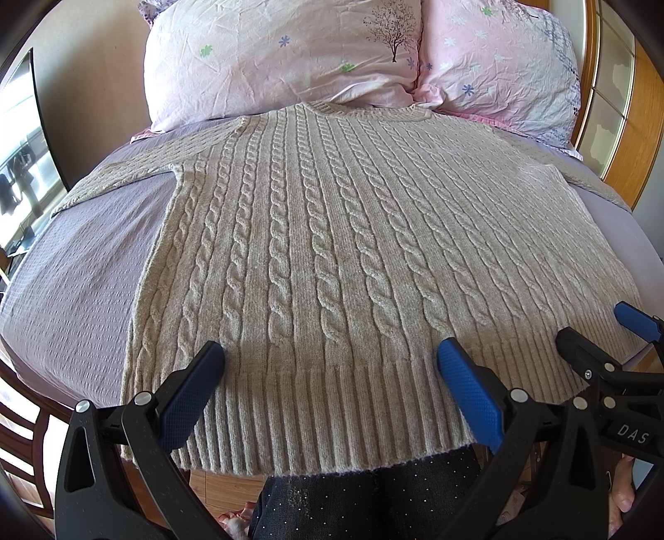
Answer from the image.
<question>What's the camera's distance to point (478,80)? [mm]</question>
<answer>307</answer>
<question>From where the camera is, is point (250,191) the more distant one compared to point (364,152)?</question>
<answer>nope</answer>
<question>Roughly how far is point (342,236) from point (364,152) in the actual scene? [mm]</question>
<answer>128</answer>
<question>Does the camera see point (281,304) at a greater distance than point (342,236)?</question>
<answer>nope</answer>
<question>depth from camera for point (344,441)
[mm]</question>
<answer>85</answer>
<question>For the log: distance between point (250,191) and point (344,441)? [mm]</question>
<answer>180</answer>
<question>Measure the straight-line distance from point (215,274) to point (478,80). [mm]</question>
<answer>516</answer>
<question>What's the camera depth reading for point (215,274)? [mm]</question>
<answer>133</answer>
